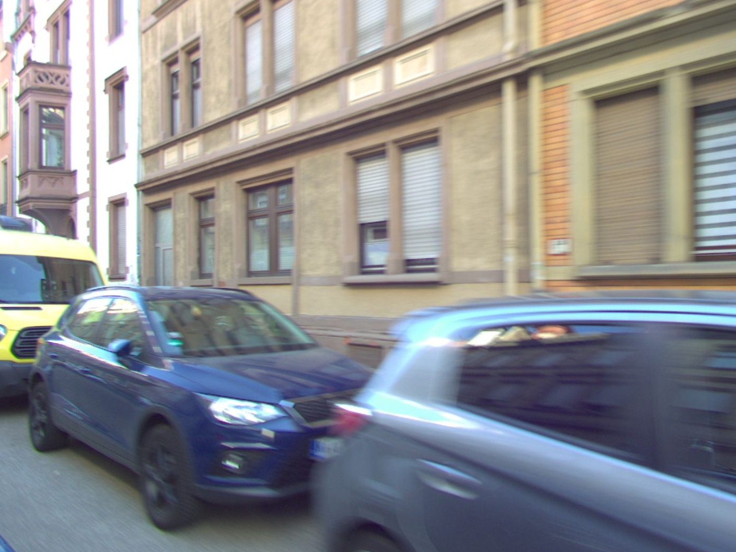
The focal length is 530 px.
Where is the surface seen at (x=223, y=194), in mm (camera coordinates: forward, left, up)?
(11342, 2987, 1661)

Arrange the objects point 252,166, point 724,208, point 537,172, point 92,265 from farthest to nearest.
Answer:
point 252,166 > point 92,265 > point 537,172 > point 724,208

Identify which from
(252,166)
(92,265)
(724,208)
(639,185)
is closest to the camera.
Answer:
(724,208)

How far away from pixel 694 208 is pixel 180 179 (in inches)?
414

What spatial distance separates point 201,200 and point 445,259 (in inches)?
288

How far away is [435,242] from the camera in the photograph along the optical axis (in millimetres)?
7508

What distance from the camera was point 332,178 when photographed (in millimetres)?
8879

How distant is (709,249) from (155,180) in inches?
471

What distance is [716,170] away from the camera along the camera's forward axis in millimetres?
5175

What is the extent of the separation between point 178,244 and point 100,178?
553 cm

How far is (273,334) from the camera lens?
179 inches

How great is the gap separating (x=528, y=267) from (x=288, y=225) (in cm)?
586

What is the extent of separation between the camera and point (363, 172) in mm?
8632

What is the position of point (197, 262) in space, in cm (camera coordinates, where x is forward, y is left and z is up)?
(1250, 388, 30)

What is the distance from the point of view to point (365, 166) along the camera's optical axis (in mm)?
8594

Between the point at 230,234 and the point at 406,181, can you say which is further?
the point at 230,234

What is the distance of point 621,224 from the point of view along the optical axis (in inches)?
223

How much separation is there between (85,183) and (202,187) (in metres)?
7.17

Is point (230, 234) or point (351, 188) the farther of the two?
point (230, 234)

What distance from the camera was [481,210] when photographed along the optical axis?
6.80 m

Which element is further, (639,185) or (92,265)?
(92,265)

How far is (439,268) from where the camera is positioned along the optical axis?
285 inches

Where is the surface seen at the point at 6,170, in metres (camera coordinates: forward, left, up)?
(25.02, 16.12, 4.59)
